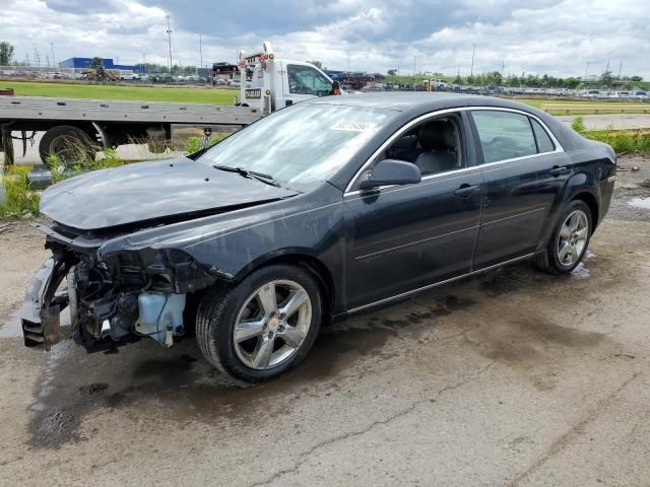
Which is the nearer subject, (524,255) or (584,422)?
(584,422)

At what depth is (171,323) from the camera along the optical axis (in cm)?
299

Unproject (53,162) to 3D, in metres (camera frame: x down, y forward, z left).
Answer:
(-1.11, 7.69, 3.72)

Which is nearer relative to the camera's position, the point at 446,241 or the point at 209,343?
the point at 209,343

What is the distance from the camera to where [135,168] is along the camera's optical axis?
13.2ft

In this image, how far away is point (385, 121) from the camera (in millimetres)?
3762

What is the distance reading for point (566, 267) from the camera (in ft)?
17.1

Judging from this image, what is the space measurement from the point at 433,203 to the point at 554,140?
5.61 ft

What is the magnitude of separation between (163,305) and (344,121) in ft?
6.13

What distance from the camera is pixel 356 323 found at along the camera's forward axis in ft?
13.9

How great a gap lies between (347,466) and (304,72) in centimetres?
1233

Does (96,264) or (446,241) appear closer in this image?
(96,264)

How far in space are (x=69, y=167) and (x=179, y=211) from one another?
6.92 m

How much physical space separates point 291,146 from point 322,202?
80cm

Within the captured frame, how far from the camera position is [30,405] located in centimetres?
309

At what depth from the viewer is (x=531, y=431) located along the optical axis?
2.92 meters

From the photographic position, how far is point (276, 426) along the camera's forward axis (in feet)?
9.61

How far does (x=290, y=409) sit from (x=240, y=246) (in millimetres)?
943

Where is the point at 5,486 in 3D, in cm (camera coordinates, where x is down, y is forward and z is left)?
(107, 247, 140)

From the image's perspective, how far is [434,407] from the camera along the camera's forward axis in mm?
3127

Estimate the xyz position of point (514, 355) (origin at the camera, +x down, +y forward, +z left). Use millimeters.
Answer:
(751, 3758, -1268)

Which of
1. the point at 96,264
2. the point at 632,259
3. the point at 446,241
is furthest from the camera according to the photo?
the point at 632,259

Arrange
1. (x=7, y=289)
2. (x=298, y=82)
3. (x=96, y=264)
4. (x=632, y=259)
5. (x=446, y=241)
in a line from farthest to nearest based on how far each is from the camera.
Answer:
(x=298, y=82), (x=632, y=259), (x=7, y=289), (x=446, y=241), (x=96, y=264)
